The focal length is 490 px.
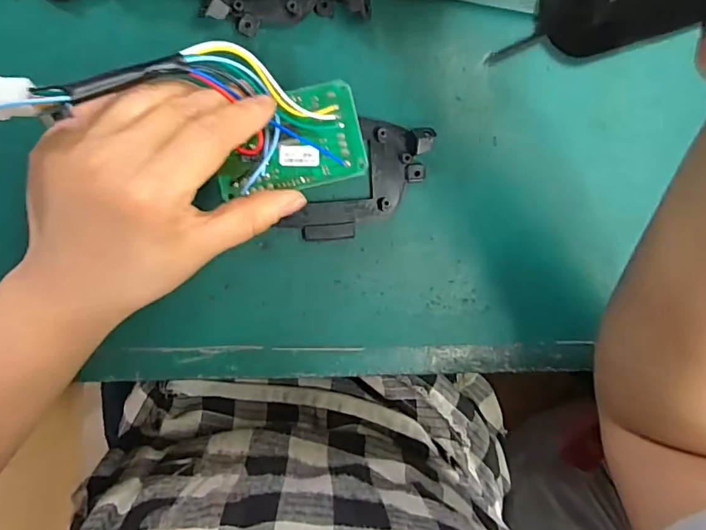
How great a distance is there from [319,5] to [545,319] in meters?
0.239

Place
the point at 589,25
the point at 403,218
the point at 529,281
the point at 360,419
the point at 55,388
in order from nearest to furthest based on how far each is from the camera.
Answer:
1. the point at 589,25
2. the point at 55,388
3. the point at 403,218
4. the point at 529,281
5. the point at 360,419

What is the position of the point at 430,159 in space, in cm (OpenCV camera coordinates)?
(4.6, -6.4, 29.0)

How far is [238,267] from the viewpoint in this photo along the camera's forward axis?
11.14 inches

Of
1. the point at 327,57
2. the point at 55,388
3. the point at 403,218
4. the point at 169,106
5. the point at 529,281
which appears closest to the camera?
the point at 169,106

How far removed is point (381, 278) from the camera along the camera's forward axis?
0.300 meters

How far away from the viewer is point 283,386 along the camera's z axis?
1.407 feet

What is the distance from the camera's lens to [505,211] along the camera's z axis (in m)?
0.312

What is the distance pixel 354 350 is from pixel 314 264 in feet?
0.191

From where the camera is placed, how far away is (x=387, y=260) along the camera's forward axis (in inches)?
11.77

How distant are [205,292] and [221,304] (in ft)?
0.039

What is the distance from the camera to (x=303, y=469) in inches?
12.90

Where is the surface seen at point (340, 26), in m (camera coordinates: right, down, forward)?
(-0.008, -0.137, 0.264)

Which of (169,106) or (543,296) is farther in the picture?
(543,296)

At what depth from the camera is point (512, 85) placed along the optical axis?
293 mm

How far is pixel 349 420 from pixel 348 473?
87 millimetres

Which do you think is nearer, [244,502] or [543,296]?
[244,502]

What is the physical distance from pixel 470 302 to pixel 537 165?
0.095 m

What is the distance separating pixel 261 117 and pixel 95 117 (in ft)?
0.236

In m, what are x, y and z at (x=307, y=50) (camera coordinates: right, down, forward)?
(-0.026, -0.123, 0.264)

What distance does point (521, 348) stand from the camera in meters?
0.330

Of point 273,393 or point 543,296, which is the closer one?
point 543,296

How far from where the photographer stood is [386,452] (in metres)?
0.396
